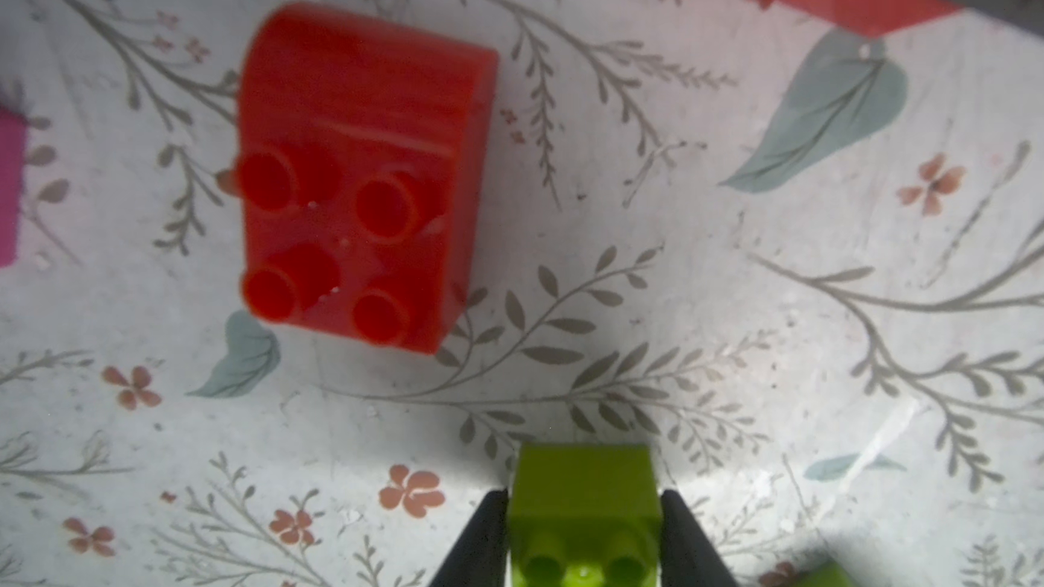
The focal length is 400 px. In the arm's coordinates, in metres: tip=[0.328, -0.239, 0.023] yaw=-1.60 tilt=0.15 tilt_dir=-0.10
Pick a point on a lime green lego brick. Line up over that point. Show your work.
Lime green lego brick: at (585, 520)
Spot straight below the gripper: (578, 509)
Error right in the picture ≈ 0.001 m
Error up in the picture ≈ 0.009 m (measured in the arm's xy plane; from this camera angle, the point appears below the landing spot)
Picture right, in the arm's axes = (cos(yaw), sin(yaw)) = (cos(-1.60), sin(-1.60)) = (-0.029, -1.000)
Picture up, in the arm's axes = (-sin(yaw), cos(yaw)) = (1.000, -0.029)
Move = error right * picture right + error up * picture up = 0.001 * (-0.029, -1.000) + 0.009 * (1.000, -0.029) = (0.009, -0.001) m
Target = tip + move = (0.328, -0.239) + (0.009, -0.001) = (0.337, -0.240) m
Length of the move = sqrt(0.009^2 + (-0.001)^2) = 0.009 m
Lined up before moving (within 0.02 m)? 0.009 < 0.02, so yes
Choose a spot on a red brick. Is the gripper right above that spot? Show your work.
Red brick: at (357, 182)
Spot straight below the gripper: (578, 509)
Error right in the picture ≈ -0.033 m
Error up in the picture ≈ 0.072 m
Picture right, in the arm's axes = (cos(yaw), sin(yaw)) = (cos(-1.60), sin(-1.60)) = (-0.029, -1.000)
Picture up, in the arm's axes = (-sin(yaw), cos(yaw)) = (1.000, -0.029)
Move = error right * picture right + error up * picture up = -0.033 * (-0.029, -1.000) + 0.072 * (1.000, -0.029) = (0.073, 0.031) m
Target = tip + move = (0.328, -0.239) + (0.073, 0.031) = (0.401, -0.208) m
Length of the move = sqrt(0.073^2 + 0.031^2) = 0.079 m
Lined up (within 0.02 m)? 0.079 >= 0.02, so no
